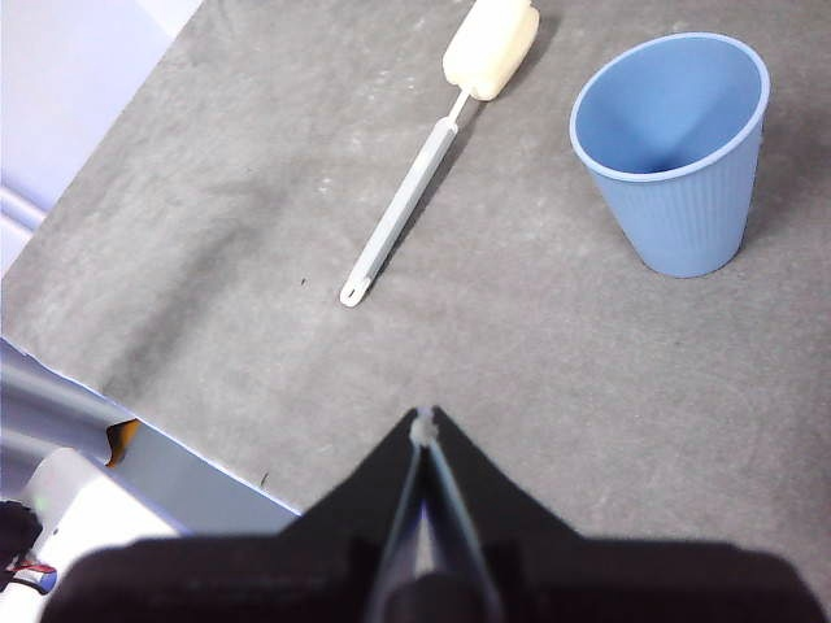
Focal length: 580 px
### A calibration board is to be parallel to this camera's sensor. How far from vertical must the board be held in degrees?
approx. 50°

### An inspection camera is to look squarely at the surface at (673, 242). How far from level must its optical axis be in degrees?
approx. 6°

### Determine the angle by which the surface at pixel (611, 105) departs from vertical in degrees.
approx. 10°

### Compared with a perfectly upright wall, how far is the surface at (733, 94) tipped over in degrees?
approx. 15°

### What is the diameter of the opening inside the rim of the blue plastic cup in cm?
approx. 7.7 cm

